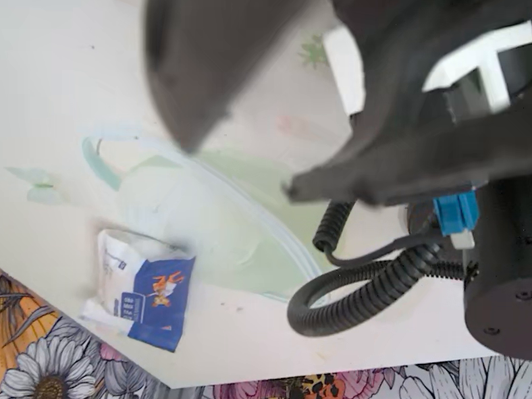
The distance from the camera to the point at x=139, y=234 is 44.9 centimetres.
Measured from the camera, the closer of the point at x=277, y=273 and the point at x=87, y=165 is the point at x=87, y=165.
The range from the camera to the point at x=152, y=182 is 39.3 centimetres.
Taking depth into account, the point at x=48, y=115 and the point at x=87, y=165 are 4.7 centimetres apart.
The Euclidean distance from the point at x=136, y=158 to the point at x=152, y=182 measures 2.6 centimetres.
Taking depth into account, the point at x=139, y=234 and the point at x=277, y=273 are 13.0 centimetres apart.
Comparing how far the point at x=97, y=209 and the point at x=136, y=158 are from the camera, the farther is the point at x=97, y=209.
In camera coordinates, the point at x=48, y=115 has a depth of 35.7 centimetres.
